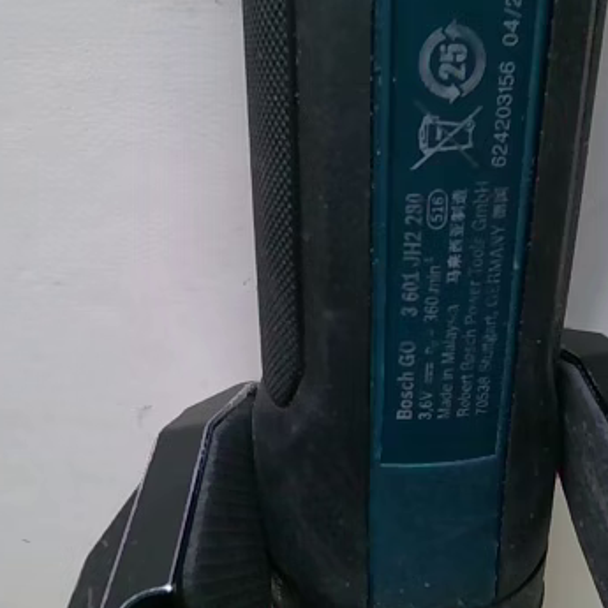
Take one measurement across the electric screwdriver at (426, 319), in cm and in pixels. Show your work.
True span ≈ 3.2 cm
Endpoints: (261, 319), (561, 319)
Apparent span = 561 - 261 = 300 px
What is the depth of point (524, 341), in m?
0.070
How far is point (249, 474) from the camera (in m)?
0.084
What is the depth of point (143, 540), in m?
0.065
